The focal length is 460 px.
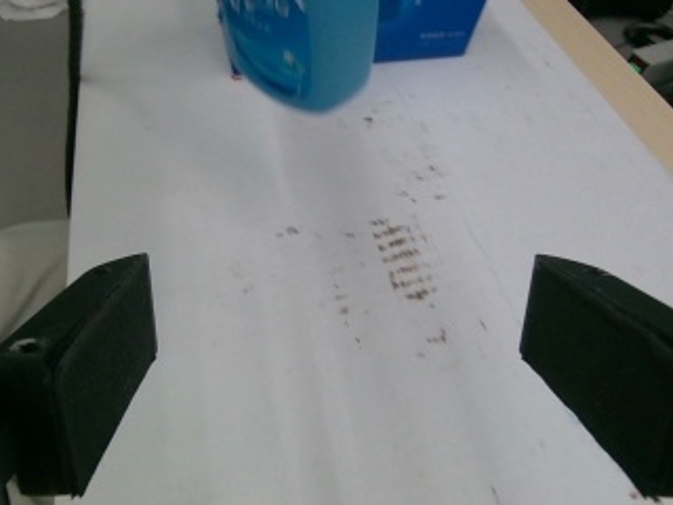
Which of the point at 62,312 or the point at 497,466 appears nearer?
the point at 62,312

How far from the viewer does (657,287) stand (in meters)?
0.35

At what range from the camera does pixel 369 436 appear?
27.2 centimetres

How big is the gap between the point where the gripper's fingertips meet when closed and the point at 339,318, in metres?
0.20

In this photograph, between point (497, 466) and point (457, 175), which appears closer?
point (497, 466)

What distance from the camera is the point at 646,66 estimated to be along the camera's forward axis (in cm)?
142.6

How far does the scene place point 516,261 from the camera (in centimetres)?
35.3

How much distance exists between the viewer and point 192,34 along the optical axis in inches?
18.40

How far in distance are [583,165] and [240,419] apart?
35.7 cm

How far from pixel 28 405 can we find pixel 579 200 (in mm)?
417

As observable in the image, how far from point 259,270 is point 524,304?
189 mm

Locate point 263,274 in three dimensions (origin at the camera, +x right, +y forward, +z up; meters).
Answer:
(-0.052, 0.323, -0.016)

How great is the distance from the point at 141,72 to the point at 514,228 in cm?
36.6

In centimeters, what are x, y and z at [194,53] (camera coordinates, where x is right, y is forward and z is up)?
(-14.4, 45.0, 20.1)

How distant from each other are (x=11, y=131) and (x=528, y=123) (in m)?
1.37

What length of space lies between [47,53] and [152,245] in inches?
59.02

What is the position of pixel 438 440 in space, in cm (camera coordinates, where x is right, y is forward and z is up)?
(6.0, 27.6, -11.1)

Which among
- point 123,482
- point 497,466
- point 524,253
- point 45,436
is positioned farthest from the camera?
point 524,253

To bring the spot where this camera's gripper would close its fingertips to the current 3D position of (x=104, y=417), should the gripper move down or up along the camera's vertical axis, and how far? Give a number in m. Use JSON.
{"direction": "down", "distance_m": 0.021}

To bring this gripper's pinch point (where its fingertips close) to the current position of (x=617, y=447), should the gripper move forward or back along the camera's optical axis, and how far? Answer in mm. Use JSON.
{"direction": "back", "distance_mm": 34}

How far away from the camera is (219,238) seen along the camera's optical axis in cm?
33.5

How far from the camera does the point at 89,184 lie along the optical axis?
34.9 cm

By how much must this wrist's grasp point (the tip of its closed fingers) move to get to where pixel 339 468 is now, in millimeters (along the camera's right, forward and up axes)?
(3, 148, -116)

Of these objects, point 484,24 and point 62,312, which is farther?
point 484,24

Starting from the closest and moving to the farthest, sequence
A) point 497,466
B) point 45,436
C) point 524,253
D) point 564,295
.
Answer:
point 45,436, point 564,295, point 497,466, point 524,253

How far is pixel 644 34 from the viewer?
168.3cm

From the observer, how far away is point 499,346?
0.31 metres
